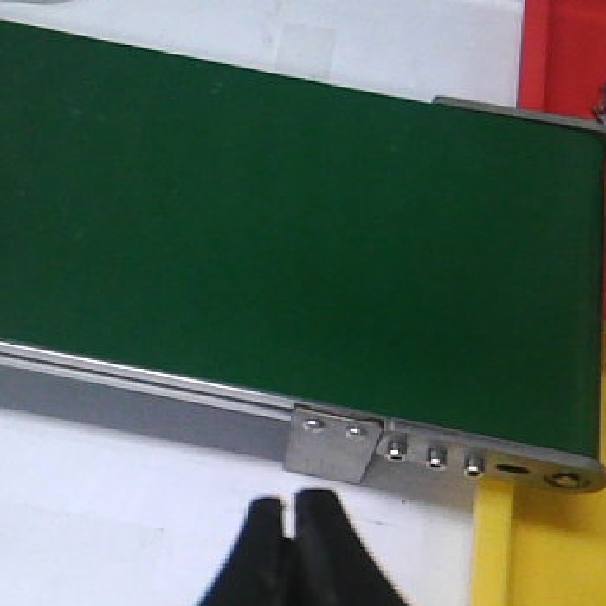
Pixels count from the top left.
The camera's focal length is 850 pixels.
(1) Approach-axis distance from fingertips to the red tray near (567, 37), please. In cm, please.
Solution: 41.5 cm.
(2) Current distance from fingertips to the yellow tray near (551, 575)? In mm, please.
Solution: 259 mm.
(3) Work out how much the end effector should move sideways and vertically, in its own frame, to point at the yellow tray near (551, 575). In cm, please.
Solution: 10.5 cm right, then 14.3 cm down.
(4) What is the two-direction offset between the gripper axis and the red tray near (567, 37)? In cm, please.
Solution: 16.0 cm right, then 5.6 cm up.
